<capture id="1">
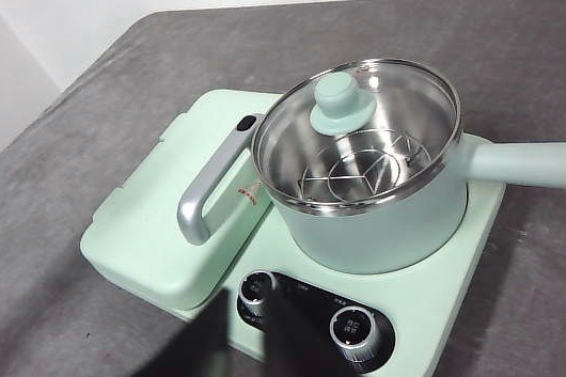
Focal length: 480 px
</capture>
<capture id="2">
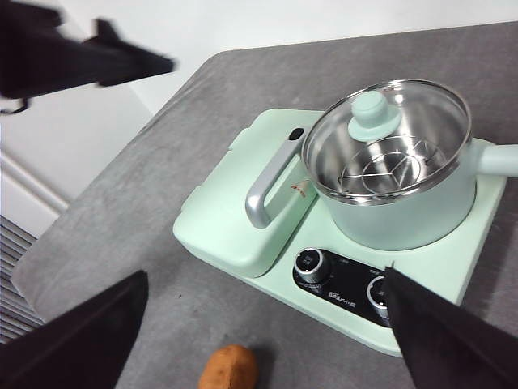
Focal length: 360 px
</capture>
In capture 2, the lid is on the right.
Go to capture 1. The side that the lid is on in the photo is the right.
